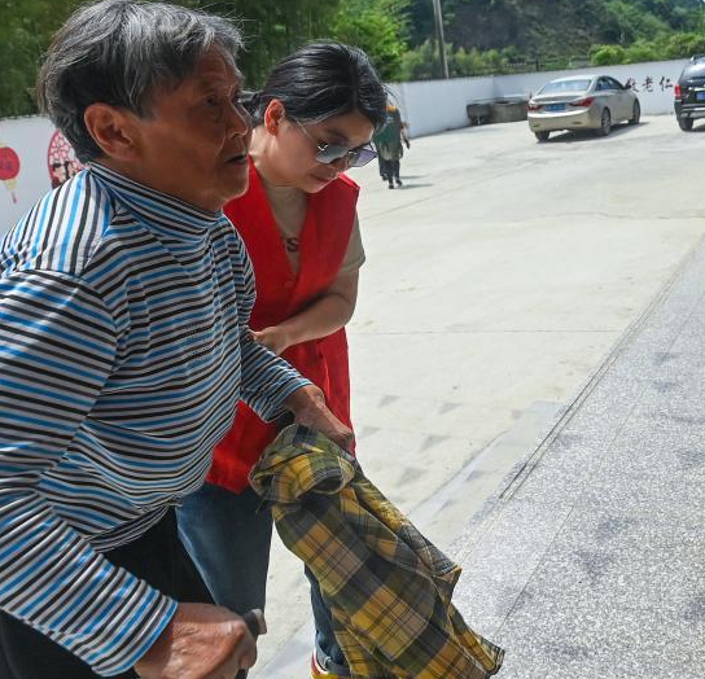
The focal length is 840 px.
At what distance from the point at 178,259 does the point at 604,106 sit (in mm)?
15753

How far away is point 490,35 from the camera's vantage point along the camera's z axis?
5614 centimetres

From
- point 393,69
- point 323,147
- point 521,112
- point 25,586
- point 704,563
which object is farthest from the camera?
point 393,69

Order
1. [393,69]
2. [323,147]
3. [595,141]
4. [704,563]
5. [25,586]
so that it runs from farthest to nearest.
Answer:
[393,69], [595,141], [704,563], [323,147], [25,586]

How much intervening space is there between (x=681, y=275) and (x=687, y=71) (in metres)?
10.6

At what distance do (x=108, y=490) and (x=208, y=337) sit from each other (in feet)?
0.74

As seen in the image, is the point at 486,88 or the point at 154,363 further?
the point at 486,88

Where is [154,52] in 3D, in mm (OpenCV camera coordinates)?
(-241, -350, 983)

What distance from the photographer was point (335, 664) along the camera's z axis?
1.95 metres

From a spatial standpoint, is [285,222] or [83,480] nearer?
[83,480]

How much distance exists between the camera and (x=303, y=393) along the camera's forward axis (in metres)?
1.44

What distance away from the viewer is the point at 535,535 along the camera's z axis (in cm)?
246

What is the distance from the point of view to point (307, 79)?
1539 mm

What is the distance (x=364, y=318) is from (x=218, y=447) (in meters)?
3.82

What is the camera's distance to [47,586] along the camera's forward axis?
34.5 inches

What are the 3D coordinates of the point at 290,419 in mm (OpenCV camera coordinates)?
(-108, 134, 1473)

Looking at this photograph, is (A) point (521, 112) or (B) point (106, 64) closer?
(B) point (106, 64)

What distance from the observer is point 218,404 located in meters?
1.18

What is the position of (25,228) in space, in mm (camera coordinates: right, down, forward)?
(-384, -130, 960)

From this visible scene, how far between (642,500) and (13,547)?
6.90 feet

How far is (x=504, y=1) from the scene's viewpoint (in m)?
56.2

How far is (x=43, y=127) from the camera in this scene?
9219mm

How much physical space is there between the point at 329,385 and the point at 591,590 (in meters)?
0.89
